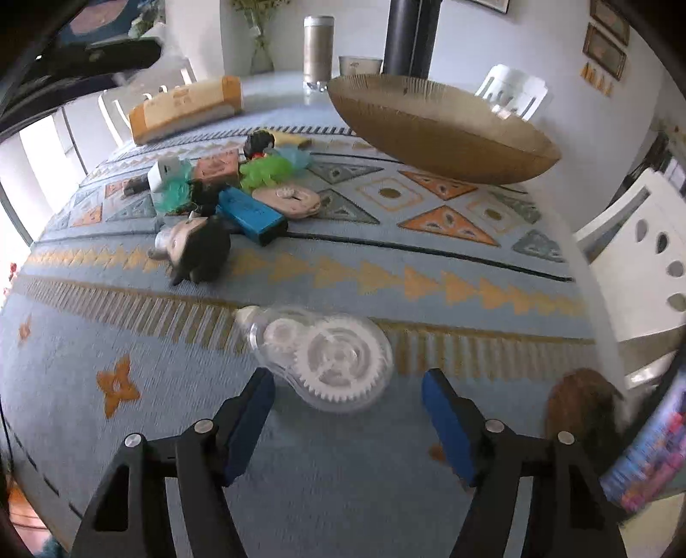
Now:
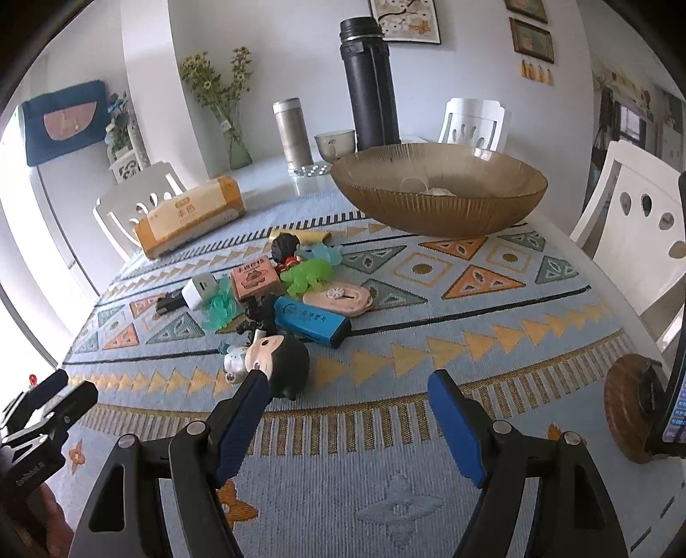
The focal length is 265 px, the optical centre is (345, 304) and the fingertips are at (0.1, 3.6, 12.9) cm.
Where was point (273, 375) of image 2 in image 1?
[183, 255]
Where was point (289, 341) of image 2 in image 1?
[210, 223]
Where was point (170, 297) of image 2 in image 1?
[139, 179]
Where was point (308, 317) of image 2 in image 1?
[248, 209]
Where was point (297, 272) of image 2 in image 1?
[255, 165]
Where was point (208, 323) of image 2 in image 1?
[161, 205]
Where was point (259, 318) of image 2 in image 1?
[200, 202]
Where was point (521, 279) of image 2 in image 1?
[496, 238]
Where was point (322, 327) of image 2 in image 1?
[256, 220]
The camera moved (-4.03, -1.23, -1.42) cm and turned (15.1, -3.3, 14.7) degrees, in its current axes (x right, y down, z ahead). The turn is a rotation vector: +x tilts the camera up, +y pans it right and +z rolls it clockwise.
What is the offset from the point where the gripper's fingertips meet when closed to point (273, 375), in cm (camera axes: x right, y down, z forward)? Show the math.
Same point in image 1: (183, 255)
Lens distortion: too large to triangulate
Depth by eye ≈ 14.2 cm
Right of the camera ≈ -4.1 cm
Down from the camera ≈ 4.0 cm
From the fingertips = (right, down, depth) − fingertips = (-4.1, 4.0, 14.2) − (0.1, 3.6, 12.9) = (-4.2, 0.4, 1.3) cm
Between the fingers? maybe
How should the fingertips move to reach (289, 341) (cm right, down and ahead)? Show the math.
Same point in image 1: (210, 223)
Lens distortion: too large to triangulate
Depth by eye ≈ 15.5 cm
Right of the camera = (x − centre x) × depth / focal length = (289 − 345) × 15.5 / 265 = -3.3 cm
Down from the camera = (y − centre y) × depth / focal length = (341 − 304) × 15.5 / 265 = 2.2 cm
From the fingertips = (right, down, depth) − fingertips = (-3.3, 2.2, 15.5) − (0.1, 3.6, 12.9) = (-3.4, -1.4, 2.6) cm
Between the fingers? no
